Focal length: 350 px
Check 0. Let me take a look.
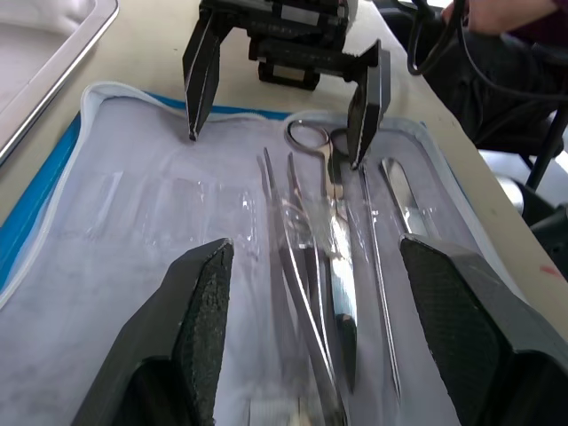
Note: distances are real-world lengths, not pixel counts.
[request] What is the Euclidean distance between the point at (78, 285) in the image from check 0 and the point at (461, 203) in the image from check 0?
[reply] approx. 158 mm
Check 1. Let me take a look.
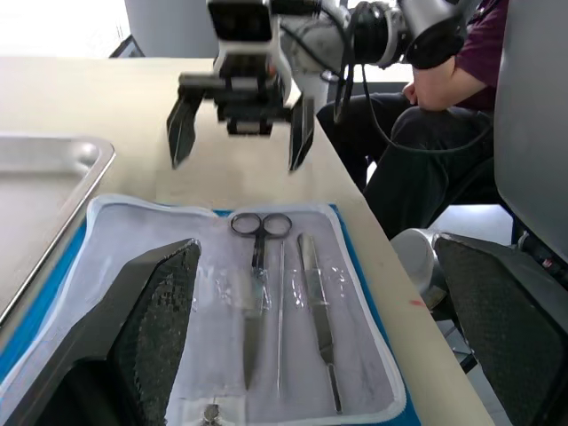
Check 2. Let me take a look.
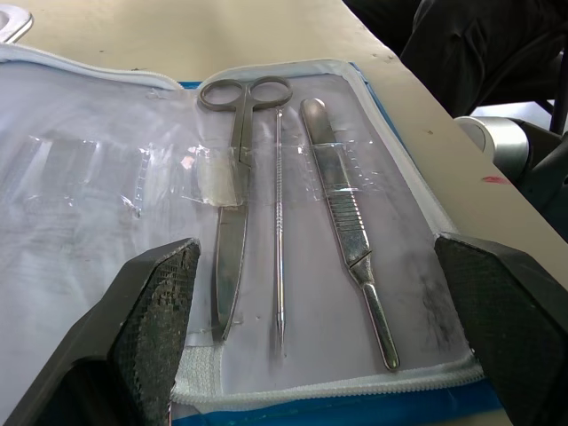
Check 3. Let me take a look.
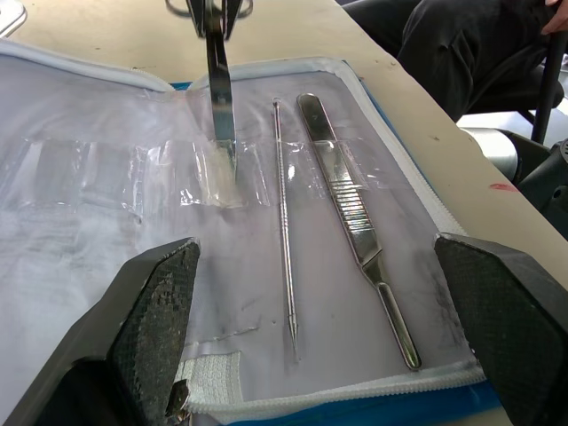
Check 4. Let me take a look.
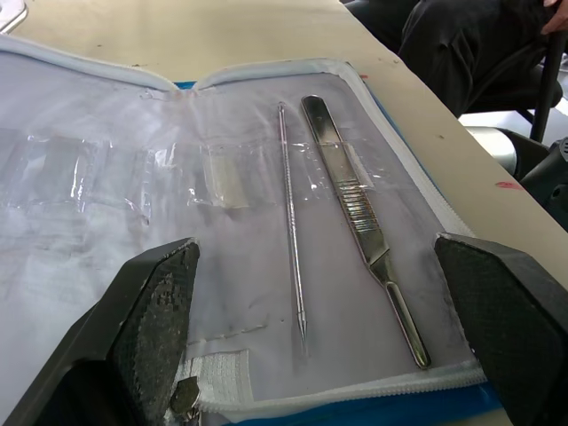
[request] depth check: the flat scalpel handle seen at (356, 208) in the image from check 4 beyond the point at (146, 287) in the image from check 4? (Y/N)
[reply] Y
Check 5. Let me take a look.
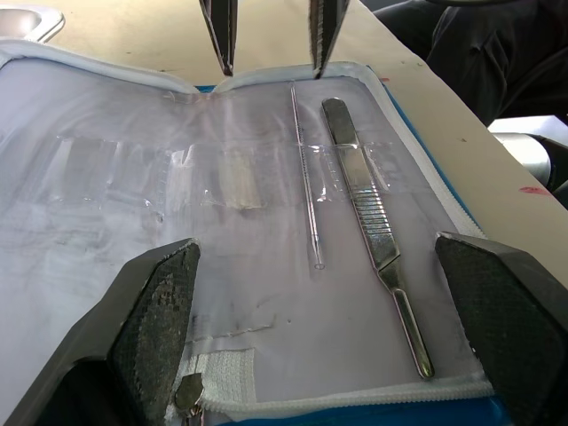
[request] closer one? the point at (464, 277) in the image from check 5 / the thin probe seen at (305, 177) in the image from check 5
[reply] the point at (464, 277) in the image from check 5
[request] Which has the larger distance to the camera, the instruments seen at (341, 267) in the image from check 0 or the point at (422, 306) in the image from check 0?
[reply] the instruments seen at (341, 267) in the image from check 0
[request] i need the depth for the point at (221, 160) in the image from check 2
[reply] approx. 132 mm
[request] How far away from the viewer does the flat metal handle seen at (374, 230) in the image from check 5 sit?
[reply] approx. 106 mm
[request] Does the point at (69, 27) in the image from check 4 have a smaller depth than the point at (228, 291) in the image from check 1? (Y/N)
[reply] N
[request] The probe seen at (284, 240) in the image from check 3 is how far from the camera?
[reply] approx. 108 mm
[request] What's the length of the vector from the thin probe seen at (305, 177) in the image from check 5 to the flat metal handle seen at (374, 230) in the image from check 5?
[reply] approx. 33 mm
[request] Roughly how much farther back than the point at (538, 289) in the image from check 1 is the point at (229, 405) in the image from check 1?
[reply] approx. 86 mm
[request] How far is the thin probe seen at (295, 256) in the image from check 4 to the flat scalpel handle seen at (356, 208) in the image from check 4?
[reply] approx. 28 mm
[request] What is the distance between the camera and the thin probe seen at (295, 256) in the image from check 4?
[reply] approx. 102 mm
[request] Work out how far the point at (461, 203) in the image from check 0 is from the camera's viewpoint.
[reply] approx. 162 mm
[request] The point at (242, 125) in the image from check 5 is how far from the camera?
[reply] approx. 151 mm
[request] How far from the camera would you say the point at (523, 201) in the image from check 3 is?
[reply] approx. 126 mm
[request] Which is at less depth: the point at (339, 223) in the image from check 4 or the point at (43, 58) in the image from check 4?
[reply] the point at (339, 223) in the image from check 4
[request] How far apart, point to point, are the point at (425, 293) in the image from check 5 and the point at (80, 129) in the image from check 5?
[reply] approx. 146 mm
